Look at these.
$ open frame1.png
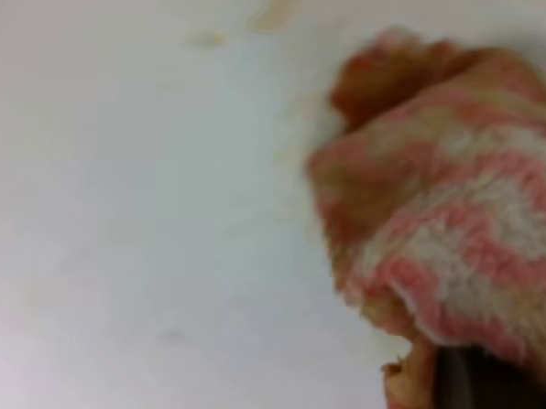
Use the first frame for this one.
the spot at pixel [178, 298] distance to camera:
6.9 inches
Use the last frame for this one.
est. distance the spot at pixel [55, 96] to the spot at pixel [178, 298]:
2.9 inches
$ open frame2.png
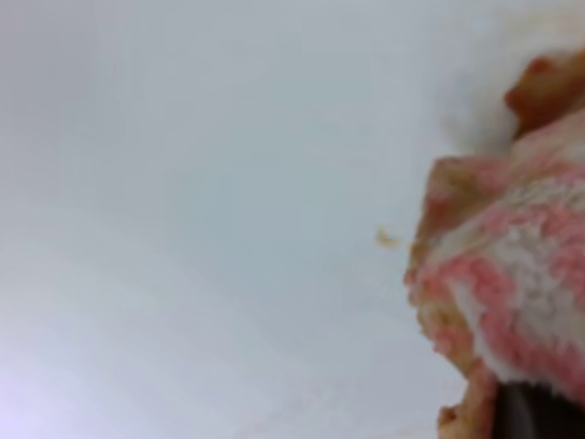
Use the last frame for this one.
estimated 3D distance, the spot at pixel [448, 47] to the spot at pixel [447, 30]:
0.2 inches
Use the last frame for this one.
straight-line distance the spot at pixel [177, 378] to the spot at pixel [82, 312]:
1.4 inches
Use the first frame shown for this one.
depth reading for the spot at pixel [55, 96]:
6.7 inches
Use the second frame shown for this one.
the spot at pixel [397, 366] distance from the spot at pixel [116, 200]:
3.8 inches
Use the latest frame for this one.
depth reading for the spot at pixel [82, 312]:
7.9 inches
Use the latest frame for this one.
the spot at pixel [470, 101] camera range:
7.1 inches
